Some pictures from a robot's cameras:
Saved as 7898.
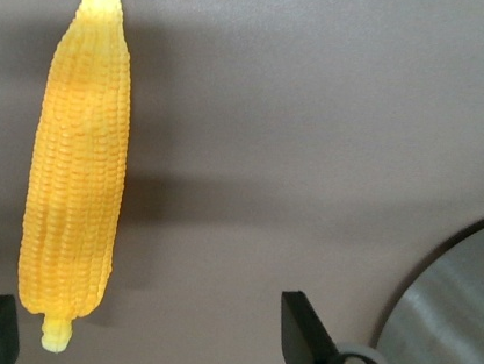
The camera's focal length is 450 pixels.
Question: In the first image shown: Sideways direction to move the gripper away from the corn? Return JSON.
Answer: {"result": "right"}

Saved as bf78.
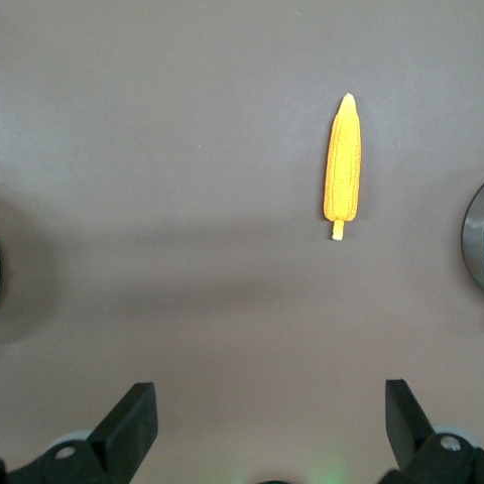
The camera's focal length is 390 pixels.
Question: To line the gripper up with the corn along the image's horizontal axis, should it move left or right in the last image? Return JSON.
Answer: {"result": "right"}

